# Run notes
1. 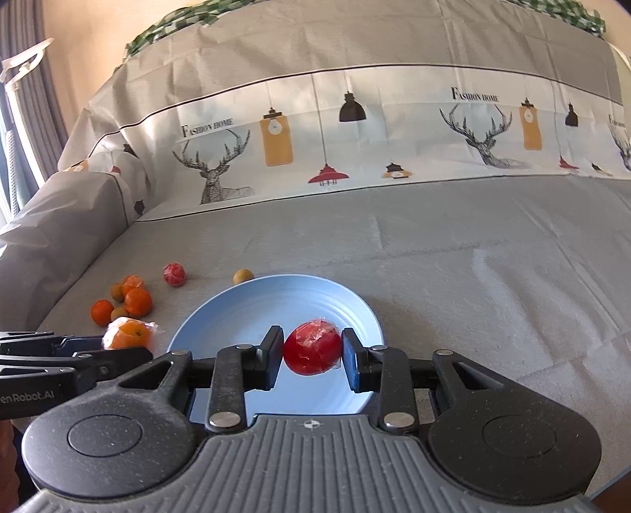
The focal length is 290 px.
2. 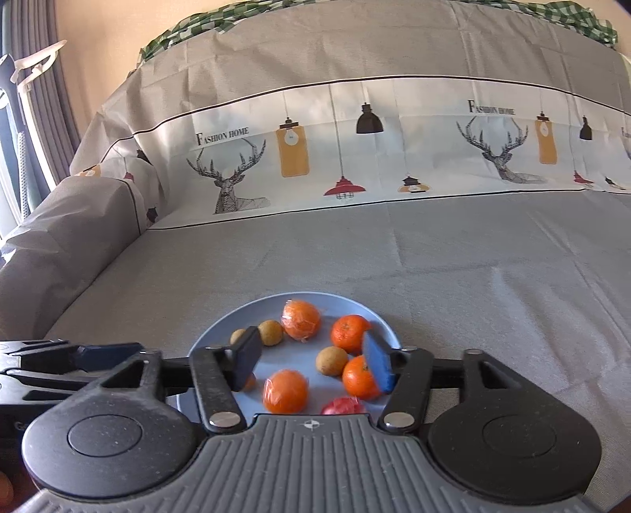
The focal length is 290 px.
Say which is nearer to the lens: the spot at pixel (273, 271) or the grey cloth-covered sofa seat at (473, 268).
Out of the spot at pixel (273, 271) and the grey cloth-covered sofa seat at (473, 268), closest to the camera is the grey cloth-covered sofa seat at (473, 268).
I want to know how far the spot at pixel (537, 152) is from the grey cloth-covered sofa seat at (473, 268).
As the crow flies, the spot at pixel (537, 152) to the grey cloth-covered sofa seat at (473, 268) is 18.0 inches.
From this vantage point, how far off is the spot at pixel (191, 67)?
Seen from the camera, the spot at pixel (191, 67) lies at a depth of 21.0 inches.
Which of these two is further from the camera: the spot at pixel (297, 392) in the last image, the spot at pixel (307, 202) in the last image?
Of the spot at pixel (297, 392) in the last image and the spot at pixel (307, 202) in the last image, the one with the larger depth is the spot at pixel (307, 202) in the last image.
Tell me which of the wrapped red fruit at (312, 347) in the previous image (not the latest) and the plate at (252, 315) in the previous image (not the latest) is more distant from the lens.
Between the wrapped red fruit at (312, 347) in the previous image (not the latest) and the plate at (252, 315) in the previous image (not the latest), the more distant from the lens is the plate.
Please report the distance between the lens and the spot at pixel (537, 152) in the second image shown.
Along the camera's viewing axis, the spot at pixel (537, 152) in the second image shown is 19.9 inches out.
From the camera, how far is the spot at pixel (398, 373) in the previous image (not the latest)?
Along the camera's viewing axis, the spot at pixel (398, 373) in the previous image (not the latest) is 3.1 inches out.
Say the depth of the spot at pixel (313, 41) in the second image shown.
The distance from the camera to the spot at pixel (313, 41) in the second image shown is 19.5 inches.
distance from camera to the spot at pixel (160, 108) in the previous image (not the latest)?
The distance from the camera to the spot at pixel (160, 108) in the previous image (not the latest) comes out to 21.8 inches.
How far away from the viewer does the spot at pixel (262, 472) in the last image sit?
Seen from the camera, the spot at pixel (262, 472) in the last image lies at a depth of 1.7 inches.
